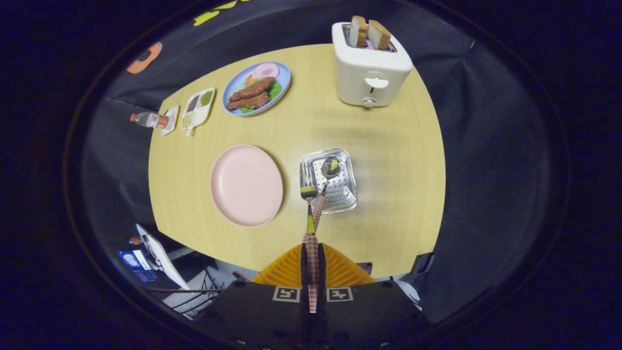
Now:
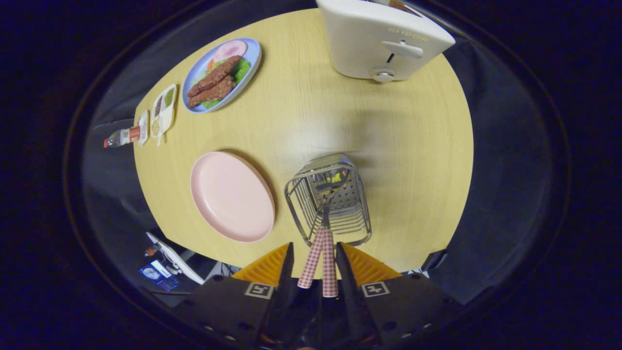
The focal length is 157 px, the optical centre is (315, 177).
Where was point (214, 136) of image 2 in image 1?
[243, 136]
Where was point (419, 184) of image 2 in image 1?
[400, 185]
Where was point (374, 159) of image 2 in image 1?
[363, 163]
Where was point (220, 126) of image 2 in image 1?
[250, 129]
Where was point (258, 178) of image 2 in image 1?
[274, 168]
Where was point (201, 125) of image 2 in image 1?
[234, 126]
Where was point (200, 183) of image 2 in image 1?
[220, 171]
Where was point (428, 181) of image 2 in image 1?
[408, 183]
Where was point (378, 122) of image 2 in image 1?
[367, 137]
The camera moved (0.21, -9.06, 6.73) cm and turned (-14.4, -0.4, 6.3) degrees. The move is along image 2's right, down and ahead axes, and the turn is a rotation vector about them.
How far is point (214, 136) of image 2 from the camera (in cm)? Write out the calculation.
In image 1: (243, 136)
Lens distortion: too large to triangulate
Depth ≈ 24.9 cm
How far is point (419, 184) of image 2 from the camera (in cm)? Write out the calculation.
In image 1: (400, 185)
Lens distortion: too large to triangulate
Depth ≈ 22.6 cm
